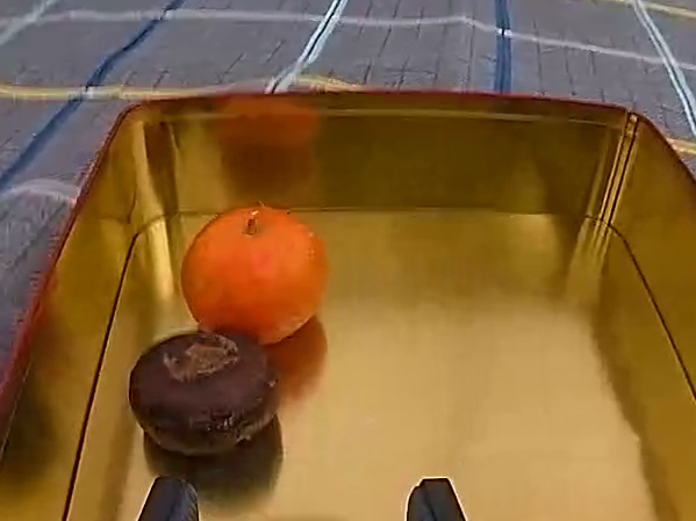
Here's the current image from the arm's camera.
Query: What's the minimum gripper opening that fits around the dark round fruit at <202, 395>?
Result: 3.6 centimeters
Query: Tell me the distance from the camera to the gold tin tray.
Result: 21.5 centimeters
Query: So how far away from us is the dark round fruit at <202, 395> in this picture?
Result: 16.7 centimeters
